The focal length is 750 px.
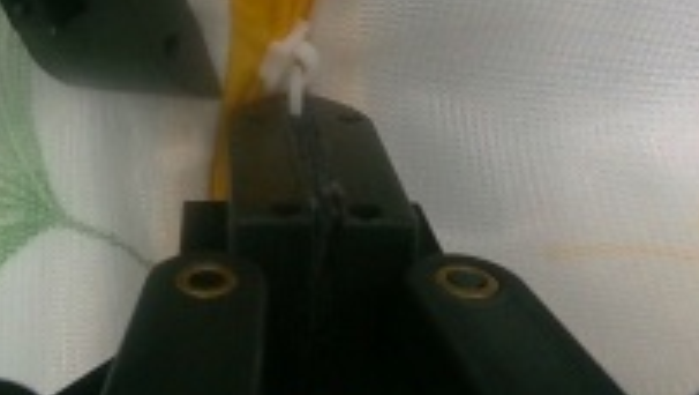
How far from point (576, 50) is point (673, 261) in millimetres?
35

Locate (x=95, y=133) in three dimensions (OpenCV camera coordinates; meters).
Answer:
(-0.033, -0.008, 0.095)

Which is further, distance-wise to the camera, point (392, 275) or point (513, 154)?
point (513, 154)

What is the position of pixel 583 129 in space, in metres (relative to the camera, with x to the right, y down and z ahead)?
(0.033, -0.010, 0.115)

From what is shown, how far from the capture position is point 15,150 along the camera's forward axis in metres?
0.094

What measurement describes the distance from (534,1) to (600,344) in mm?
50

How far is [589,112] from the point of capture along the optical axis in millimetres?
119

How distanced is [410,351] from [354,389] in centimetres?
1.1

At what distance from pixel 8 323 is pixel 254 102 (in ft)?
0.143

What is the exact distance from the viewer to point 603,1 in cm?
13.0

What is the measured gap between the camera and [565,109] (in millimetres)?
114

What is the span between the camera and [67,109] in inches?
3.70

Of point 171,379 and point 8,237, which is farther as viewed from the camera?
point 8,237

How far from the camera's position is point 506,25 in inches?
4.30

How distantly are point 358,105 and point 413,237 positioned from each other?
0.113ft

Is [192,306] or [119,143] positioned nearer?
[192,306]

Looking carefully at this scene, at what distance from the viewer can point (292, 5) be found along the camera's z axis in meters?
0.095

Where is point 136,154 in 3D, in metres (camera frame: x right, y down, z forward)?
(-0.028, -0.006, 0.095)

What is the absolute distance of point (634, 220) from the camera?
114mm

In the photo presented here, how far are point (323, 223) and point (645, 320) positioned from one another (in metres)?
0.058

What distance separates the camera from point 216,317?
6.5 centimetres
